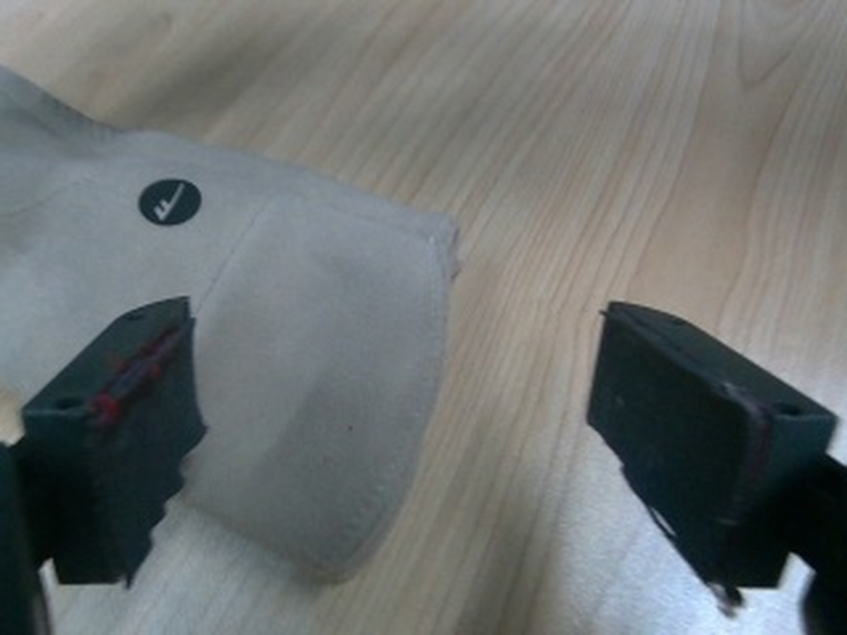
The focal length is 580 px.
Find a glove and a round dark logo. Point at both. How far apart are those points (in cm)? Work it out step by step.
Glove: pixel (9, 218), depth ≈ 16.7 cm
Round dark logo: pixel (170, 197), depth ≈ 16.9 cm
Gap in the image plane ≈ 4.7 cm
Depth gap = 16.9 - 16.7 = 0.2 cm
Distance = √(gap in the image plane² + depth gap²) = √(4.7² + 0.2²) = 4.7 cm
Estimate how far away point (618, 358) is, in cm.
8.9
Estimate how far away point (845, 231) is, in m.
0.148
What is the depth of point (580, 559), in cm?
11.6
